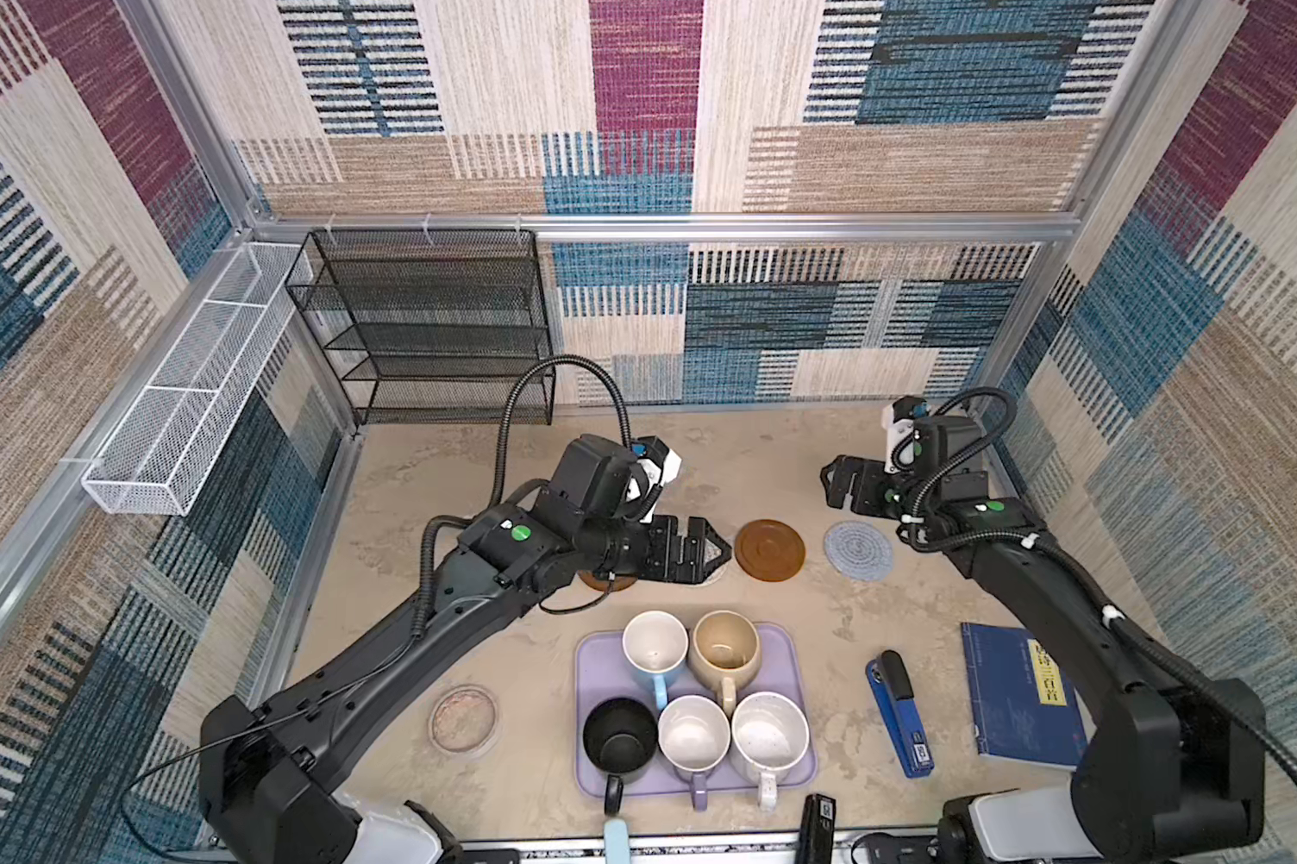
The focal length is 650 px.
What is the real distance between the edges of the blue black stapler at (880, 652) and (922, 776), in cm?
15.1
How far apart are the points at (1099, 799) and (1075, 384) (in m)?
0.728
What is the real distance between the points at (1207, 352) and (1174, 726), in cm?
54.5
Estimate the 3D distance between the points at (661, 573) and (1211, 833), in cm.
43.4
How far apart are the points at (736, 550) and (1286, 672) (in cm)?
62.9
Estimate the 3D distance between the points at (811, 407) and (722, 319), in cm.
25.8
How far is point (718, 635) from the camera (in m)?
0.918
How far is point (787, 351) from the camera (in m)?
1.185
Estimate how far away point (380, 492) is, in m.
1.125
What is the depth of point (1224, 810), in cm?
43.5
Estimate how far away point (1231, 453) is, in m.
0.726
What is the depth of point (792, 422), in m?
1.210
